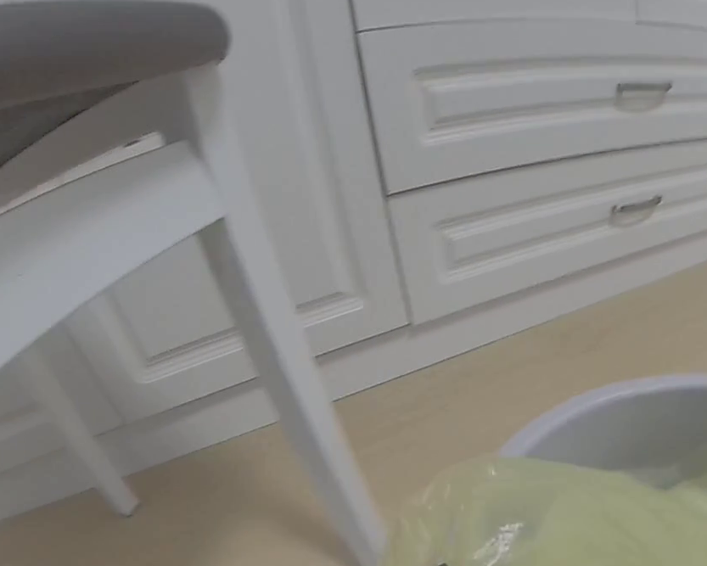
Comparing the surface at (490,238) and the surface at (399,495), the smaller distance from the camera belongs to the surface at (399,495).
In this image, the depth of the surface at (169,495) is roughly fifty-three centimetres.
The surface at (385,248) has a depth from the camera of fifty-four centimetres.
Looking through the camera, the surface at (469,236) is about fifty-six centimetres away.
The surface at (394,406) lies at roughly fifty-eight centimetres from the camera.
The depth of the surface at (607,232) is sixty-one centimetres.
